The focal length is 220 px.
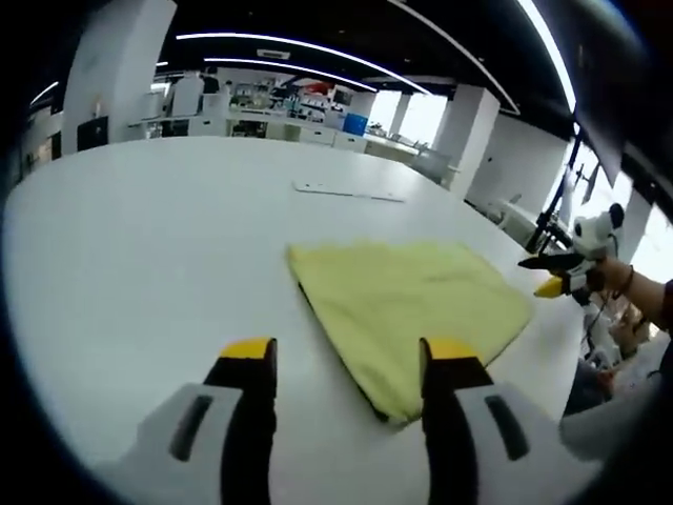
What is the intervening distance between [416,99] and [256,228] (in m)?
6.948

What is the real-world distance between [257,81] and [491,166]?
6.688 meters

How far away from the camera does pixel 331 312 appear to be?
19.7 cm

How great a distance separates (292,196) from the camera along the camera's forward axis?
40.4 centimetres

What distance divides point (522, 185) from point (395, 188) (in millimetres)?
4767

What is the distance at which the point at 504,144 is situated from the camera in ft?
12.340

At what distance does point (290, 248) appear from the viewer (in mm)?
265

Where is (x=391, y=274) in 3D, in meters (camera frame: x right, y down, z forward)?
(0.058, 0.033, 0.275)

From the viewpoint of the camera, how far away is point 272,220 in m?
0.311

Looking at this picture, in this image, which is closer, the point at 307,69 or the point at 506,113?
the point at 506,113

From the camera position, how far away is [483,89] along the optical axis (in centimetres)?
287.4

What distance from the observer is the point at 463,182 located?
157.61 inches

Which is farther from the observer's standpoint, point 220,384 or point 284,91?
point 284,91

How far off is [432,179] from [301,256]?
2775 millimetres

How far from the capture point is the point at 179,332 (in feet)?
0.431

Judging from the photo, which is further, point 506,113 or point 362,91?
point 362,91

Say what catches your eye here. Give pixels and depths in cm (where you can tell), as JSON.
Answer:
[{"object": "white table", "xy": [138, 241]}, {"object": "yellow garment", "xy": [405, 305], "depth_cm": 23.4}, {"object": "flat white template", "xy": [347, 190], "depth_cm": 50.2}]

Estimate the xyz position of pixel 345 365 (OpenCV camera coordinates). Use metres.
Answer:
(0.000, 0.094, 0.159)
